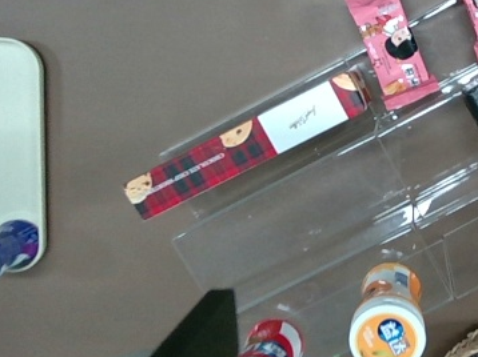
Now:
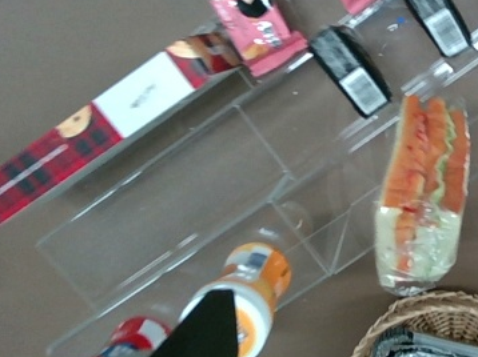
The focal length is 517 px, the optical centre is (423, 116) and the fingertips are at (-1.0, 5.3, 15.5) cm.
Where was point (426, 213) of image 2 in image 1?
out of view
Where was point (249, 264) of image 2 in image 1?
[397, 282]
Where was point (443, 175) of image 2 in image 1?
out of view
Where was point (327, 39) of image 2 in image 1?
out of view
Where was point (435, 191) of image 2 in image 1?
out of view
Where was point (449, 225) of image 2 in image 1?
out of view
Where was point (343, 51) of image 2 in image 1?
out of view
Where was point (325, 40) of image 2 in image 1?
out of view
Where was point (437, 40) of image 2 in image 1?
out of view
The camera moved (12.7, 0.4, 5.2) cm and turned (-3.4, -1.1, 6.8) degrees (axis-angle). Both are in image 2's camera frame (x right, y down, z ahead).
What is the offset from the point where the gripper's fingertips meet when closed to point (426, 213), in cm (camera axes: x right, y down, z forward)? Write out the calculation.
Match in image 1: out of view, so can't triangulate
Depth by eye ≈ 29.2 cm
Right of the camera = (x - centre x) · depth / focal length = (426 - 423) · 29.2 / 517 = 0.2 cm
Down from the camera = (y - centre y) · depth / focal length = (213 - 116) · 29.2 / 517 = 5.5 cm
Offset = (right, down, depth) - fingertips = (0.2, 5.5, 29.2) - (-1.0, 5.3, 15.5) = (1.2, 0.2, 13.7) cm
Would the fingertips close on that exact spot? no
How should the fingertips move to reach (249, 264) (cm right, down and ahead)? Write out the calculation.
Match in image 1: (397, 282)
Lens distortion: small
With the camera's turn undone = (397, 282) rotated by (3.4, 1.1, -6.8) degrees = (425, 250)
Parallax in x = 425 - 249 = 176 px
Pixels from centre = 425 - 423 = 2 px
Depth = (focal length · move right - pixels from centre · move ahead) / parallax = (517 · 12.7 - 2 · 5.2) / 176 = (6565.9 - 10.4) / 176 = 6555.5 / 176 = 37.2 cm
Right of the camera ≈ -12.7 cm
Down from the camera ≈ 10.8 cm
Offset = (right, down, depth) - fingertips = (-12.7, 10.8, 37.2) - (-1.0, 5.3, 15.5) = (-11.7, 5.5, 21.7) cm
Would the fingertips close on that exact spot? no
